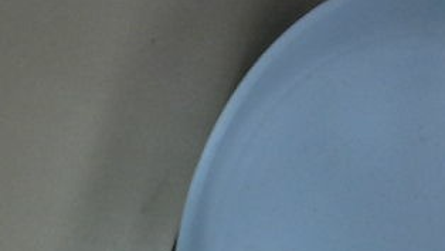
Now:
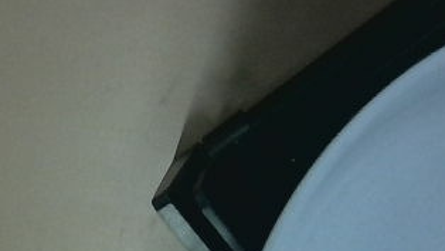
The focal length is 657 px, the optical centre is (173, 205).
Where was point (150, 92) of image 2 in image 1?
[130, 199]
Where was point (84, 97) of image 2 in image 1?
[52, 201]
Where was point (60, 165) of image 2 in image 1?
out of view
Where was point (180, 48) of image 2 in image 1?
[167, 150]
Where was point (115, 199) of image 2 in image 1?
out of view
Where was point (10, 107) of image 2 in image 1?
out of view
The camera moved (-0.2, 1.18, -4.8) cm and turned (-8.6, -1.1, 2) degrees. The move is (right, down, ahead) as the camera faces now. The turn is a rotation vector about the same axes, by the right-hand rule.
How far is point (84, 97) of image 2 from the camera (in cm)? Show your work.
In image 1: (52, 201)
Lens distortion: small
With the camera's turn undone = (52, 201) rotated by (8.6, 1.1, -2) degrees = (62, 106)
Shift in x = 62 - 84 = -22 px
Pixels from centre = 62 - 173 = -111 px
Depth = (focal length * move right - pixels from centre * move ahead) / shift = (657 * (-0.2) - (-111) * (-4.8)) / (-22) = (-131.4 - 532.8) / (-22) = -664.2 / (-22) = 30.2 cm
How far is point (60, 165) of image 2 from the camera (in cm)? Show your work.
In image 1: out of view, so can't triangulate
Depth: about 31.9 cm
